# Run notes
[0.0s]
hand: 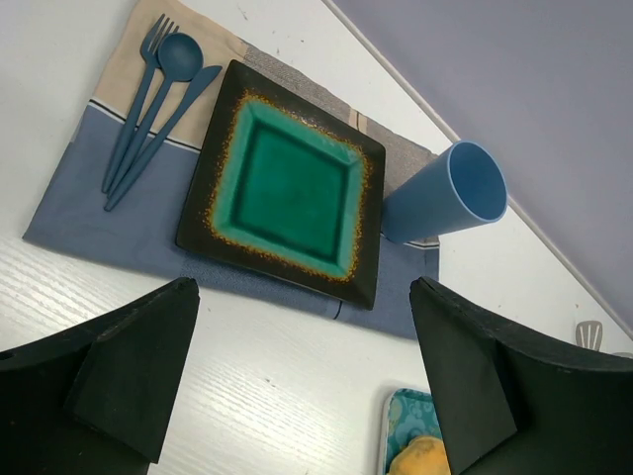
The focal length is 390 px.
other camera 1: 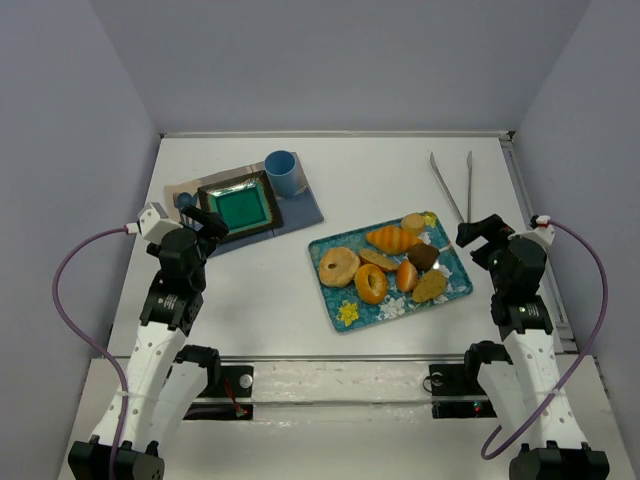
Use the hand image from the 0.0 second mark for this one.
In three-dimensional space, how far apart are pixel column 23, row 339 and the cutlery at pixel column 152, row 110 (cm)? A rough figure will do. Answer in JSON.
{"estimate_cm": 20}

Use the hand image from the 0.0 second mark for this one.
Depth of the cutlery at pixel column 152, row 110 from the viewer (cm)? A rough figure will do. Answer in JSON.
{"estimate_cm": 33}

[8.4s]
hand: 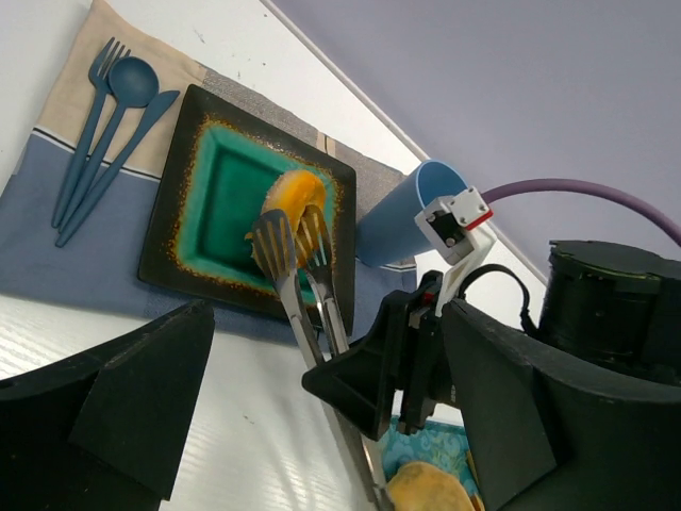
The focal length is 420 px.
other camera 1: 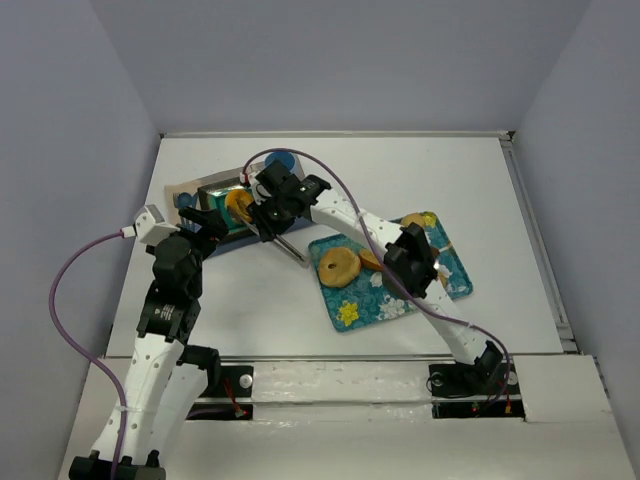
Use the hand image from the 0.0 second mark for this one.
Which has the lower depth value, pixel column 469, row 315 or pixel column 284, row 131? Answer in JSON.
{"estimate": "pixel column 469, row 315"}

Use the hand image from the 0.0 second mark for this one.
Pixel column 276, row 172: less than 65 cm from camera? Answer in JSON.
{"estimate": true}

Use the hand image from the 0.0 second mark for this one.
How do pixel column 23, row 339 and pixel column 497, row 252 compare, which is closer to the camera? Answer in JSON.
{"estimate": "pixel column 23, row 339"}

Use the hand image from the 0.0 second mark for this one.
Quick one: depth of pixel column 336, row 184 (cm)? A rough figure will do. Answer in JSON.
{"estimate_cm": 43}

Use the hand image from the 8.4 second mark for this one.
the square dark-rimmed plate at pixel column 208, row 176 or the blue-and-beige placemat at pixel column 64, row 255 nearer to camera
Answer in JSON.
{"estimate": "blue-and-beige placemat"}

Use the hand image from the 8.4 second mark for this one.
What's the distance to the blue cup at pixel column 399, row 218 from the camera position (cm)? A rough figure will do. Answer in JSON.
{"estimate_cm": 41}

